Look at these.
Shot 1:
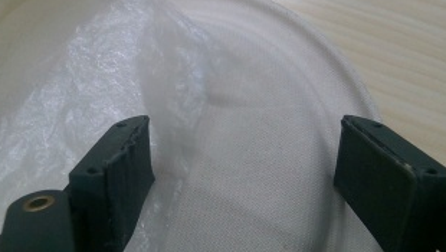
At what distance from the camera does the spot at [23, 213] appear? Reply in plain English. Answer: The estimated depth of the spot at [23, 213] from the camera is 6.0 cm.
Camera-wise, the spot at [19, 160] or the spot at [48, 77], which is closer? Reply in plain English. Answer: Of the two, the spot at [19, 160] and the spot at [48, 77], the one nearest the camera is the spot at [19, 160].
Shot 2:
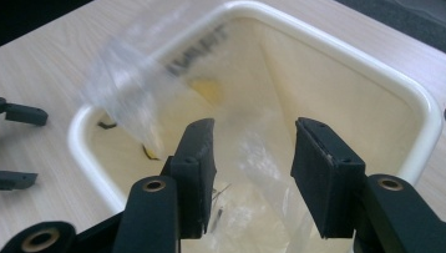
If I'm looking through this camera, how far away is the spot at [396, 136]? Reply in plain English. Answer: The camera depth at the spot at [396, 136] is 16.5 cm.
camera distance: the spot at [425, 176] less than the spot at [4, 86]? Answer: Yes.
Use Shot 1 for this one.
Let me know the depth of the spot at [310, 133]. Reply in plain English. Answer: Measured from the camera, the spot at [310, 133] is 15.3 cm away.
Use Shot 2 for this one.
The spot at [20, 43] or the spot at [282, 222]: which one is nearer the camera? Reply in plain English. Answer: Of the spot at [20, 43] and the spot at [282, 222], the shallower in depth is the spot at [282, 222].
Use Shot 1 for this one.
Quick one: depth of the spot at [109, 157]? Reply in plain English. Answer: Seen from the camera, the spot at [109, 157] lies at a depth of 7.5 cm.
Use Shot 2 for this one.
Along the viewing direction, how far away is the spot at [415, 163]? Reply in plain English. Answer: The camera sees the spot at [415, 163] at a depth of 12.3 cm.
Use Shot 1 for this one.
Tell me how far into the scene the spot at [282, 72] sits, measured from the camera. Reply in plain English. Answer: Seen from the camera, the spot at [282, 72] lies at a depth of 17.2 cm.
